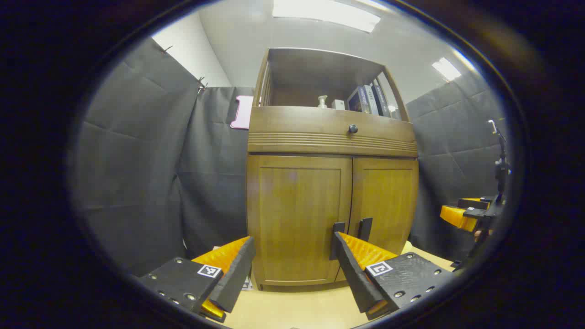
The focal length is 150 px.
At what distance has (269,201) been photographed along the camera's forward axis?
0.24 meters

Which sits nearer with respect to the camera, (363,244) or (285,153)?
(363,244)

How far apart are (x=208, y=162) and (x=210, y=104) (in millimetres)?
364

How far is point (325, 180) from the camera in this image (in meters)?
0.25

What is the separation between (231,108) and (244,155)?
0.989 ft

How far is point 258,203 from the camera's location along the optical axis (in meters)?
0.24

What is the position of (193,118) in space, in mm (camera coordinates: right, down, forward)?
(-540, -302, 628)

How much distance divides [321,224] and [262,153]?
181 mm

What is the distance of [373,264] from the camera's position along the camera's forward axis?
63mm

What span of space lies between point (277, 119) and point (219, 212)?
59.8 cm

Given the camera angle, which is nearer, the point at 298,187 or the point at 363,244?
the point at 363,244

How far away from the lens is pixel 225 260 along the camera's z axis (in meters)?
0.07

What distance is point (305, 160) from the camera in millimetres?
250

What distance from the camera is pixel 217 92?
25.52 inches

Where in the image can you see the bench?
(292,311)

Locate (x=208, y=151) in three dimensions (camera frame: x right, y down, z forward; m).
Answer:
(-0.405, -0.086, 0.628)

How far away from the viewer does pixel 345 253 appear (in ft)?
0.28
